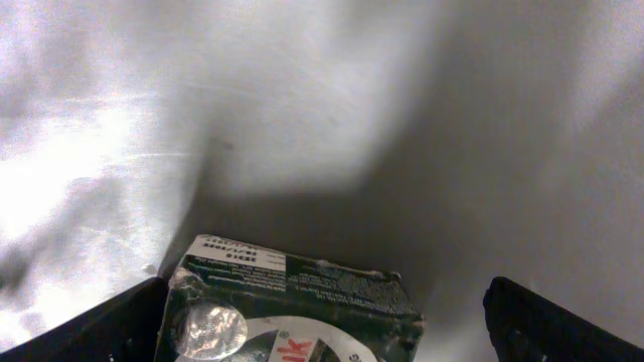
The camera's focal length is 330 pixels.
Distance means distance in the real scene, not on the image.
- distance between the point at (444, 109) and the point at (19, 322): 5.4 inches
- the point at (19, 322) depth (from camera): 3.7 inches
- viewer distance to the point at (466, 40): 3.5 inches
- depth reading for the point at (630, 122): 4.1 inches
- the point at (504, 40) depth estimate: 3.6 inches
